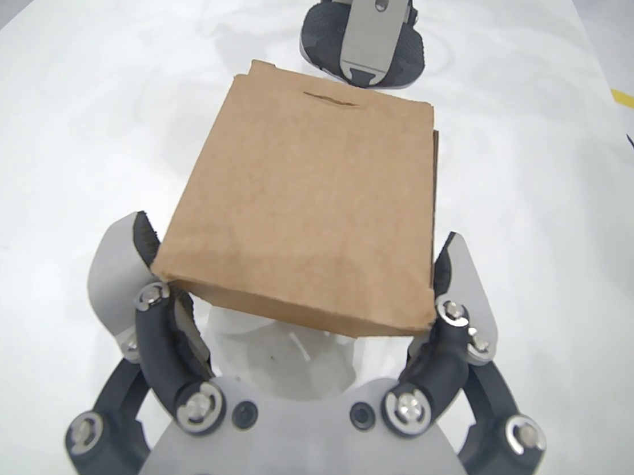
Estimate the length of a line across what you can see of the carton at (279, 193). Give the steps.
Physical span ~ 8.4 cm
Opposite edges: (192, 171), (433, 232)
Span in pixels = sqrt((433 - 192)**2 + (232 - 171)**2) = 249 px
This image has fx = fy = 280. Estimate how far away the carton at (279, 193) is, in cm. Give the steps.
Depth = focal length * physical span / span in pixels = 280 * 8.4 / 249 = 9.4 cm
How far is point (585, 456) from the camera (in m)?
0.134
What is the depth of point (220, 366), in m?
0.134
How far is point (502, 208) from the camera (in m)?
0.194
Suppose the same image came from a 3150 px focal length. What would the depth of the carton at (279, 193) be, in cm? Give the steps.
Depth = focal length * physical span / span in pixels = 3150 * 8.4 / 249 = 106.3 cm
